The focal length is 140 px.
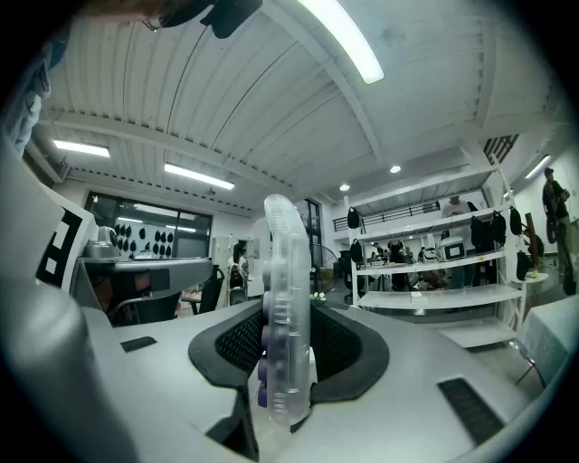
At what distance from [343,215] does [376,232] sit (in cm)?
650.5

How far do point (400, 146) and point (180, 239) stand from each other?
504.2 centimetres

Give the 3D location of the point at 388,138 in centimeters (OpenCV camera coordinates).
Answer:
(151.1, -146.2, 157.7)

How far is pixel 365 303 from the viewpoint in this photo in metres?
1.339

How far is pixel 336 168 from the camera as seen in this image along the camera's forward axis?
2.367 metres

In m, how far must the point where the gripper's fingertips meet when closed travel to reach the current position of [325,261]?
7.264

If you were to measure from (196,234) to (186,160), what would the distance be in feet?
6.770

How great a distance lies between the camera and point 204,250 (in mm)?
3375

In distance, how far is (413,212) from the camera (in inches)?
200.78

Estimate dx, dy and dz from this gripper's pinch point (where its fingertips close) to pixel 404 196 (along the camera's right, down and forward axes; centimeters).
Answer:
(137.6, -49.7, 121.6)

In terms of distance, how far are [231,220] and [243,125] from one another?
2.853m

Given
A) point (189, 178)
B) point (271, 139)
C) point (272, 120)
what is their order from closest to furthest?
point (272, 120), point (271, 139), point (189, 178)

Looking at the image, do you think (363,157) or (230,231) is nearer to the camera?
(363,157)

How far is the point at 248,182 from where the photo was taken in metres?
2.790

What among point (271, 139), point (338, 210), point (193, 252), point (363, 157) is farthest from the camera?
point (338, 210)

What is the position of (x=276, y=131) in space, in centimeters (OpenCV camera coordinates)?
(-18.9, -139.6, 160.4)

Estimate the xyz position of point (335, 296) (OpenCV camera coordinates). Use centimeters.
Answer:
(113.4, 157.7, 318.3)

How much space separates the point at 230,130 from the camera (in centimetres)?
150.6

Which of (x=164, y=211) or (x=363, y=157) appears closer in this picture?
(x=363, y=157)

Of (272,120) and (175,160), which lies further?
(175,160)

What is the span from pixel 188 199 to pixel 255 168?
2127 mm

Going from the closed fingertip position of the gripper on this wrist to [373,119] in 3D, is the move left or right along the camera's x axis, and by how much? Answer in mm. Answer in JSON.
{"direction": "right", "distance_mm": 1106}

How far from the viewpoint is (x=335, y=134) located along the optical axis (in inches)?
64.59

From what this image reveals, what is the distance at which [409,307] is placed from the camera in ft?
3.249

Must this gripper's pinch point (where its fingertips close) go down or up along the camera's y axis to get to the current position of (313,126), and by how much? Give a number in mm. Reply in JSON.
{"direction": "up", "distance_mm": 1485}

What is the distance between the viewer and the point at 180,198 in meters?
2.876

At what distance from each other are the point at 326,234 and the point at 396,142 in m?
5.883
